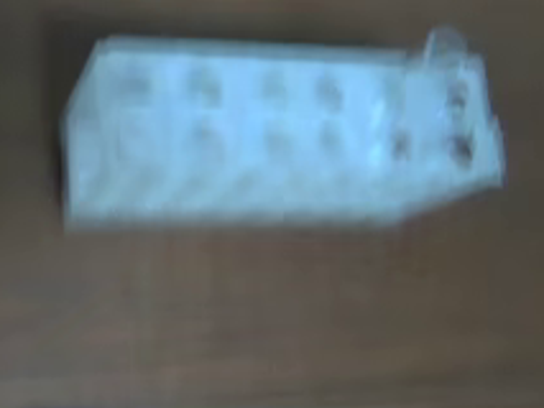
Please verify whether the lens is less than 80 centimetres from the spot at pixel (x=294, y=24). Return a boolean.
True
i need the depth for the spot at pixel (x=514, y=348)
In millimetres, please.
485 millimetres.
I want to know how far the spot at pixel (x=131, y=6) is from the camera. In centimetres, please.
44.1 centimetres.
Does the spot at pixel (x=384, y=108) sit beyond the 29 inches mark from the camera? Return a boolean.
False
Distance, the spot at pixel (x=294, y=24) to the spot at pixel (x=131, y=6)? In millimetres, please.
94 millimetres.
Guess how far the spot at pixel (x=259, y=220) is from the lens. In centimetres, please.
44.1 centimetres.
